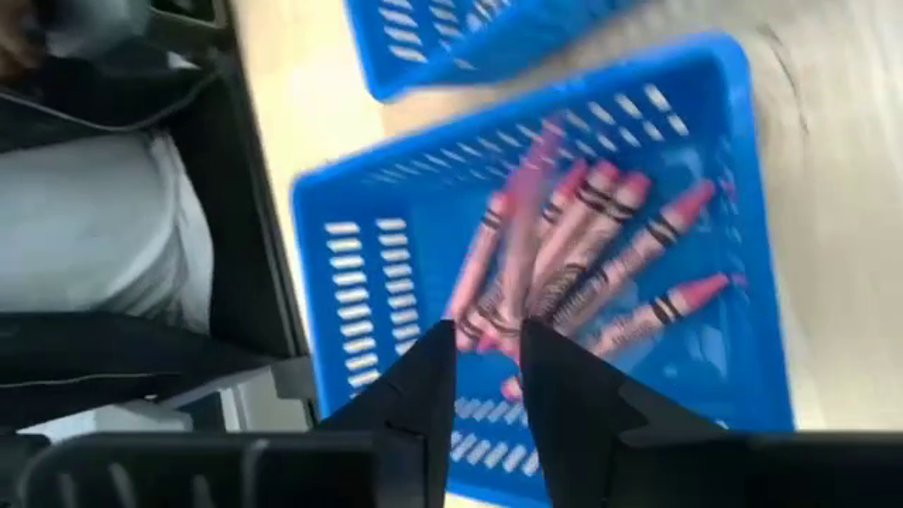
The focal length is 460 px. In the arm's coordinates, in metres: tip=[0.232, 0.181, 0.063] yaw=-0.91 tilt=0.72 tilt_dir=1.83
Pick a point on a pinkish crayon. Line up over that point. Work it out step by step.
Pinkish crayon: at (603, 230)
Going straight down, the gripper lands at: (591, 297)
Offset right in the image ≈ 0.004 m
Offset up in the image ≈ 0.023 m
Image right, in the arm's axes = (cos(yaw), sin(yaw)) = (cos(-0.91), sin(-0.91)) = (0.614, -0.790)
Image up, in the arm's axes = (-sin(yaw), cos(yaw)) = (0.790, 0.614)
Move = offset right × image right + offset up × image up = 0.004 × (0.614, -0.790) + 0.023 × (0.790, 0.614) = (0.021, 0.011) m
Goal = tip + move = (0.232, 0.181) + (0.021, 0.011) = (0.253, 0.192) m
Distance to move = √(0.021² + 0.011²) = 0.024 m
Lined up to begin with (within 0.02 m)? 0.024 ≥ 0.02, so no
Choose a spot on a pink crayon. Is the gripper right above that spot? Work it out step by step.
Pink crayon: at (631, 326)
Going straight down, the gripper lands at: (591, 297)
Offset right in the image ≈ 0.012 m
Offset up in the image ≈ -0.008 m
Image right, in the arm's axes = (cos(yaw), sin(yaw)) = (cos(-0.91), sin(-0.91)) = (0.614, -0.790)
Image up, in the arm's axes = (-sin(yaw), cos(yaw)) = (0.790, 0.614)
Move = offset right × image right + offset up × image up = 0.012 × (0.614, -0.790) + (-0.008) × (0.790, 0.614) = (0.001, -0.014) m
Goal = tip + move = (0.232, 0.181) + (0.001, -0.014) = (0.233, 0.167) m
Distance to move = √(0.001² + (-0.014)²) = 0.014 m
Lined up (within 0.02 m)? 0.014 < 0.02, so yes
